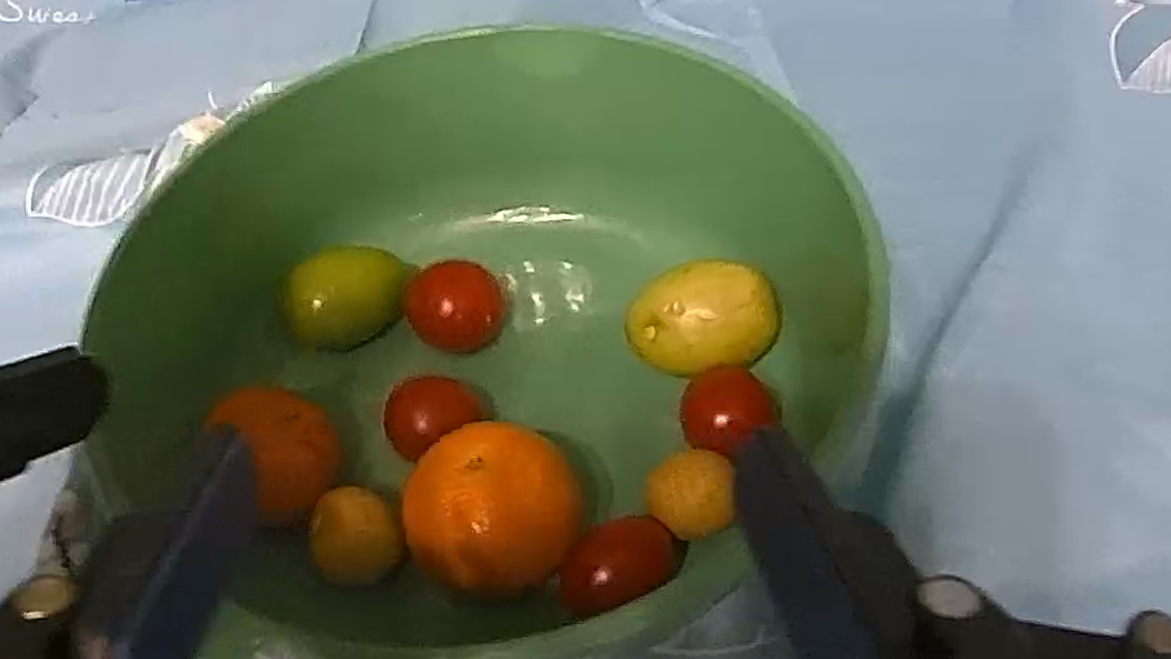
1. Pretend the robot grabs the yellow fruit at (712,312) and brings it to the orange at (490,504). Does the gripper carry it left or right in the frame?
left
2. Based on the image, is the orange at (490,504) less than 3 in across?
yes
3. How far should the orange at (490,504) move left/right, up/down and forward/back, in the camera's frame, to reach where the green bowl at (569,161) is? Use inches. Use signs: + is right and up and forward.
[+1.0, +3.5, +3.7]
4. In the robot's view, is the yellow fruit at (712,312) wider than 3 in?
no
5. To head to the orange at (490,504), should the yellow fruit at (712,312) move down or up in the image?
down
